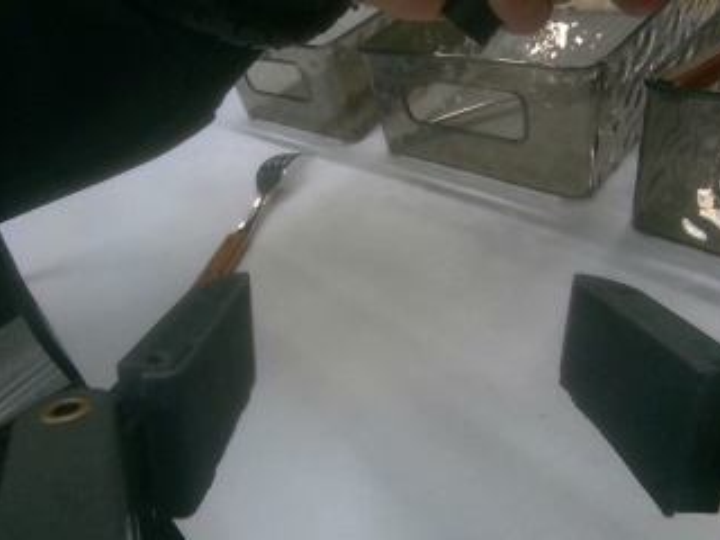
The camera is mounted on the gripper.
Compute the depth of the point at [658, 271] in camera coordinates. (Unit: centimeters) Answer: 22.3 cm
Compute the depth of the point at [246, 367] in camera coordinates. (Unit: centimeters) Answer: 9.7 cm
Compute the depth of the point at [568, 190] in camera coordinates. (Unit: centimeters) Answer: 26.5 cm
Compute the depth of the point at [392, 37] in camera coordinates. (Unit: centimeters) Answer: 32.3 cm
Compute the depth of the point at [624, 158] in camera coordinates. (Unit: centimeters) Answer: 28.1 cm
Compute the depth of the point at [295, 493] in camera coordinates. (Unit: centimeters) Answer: 19.2 cm
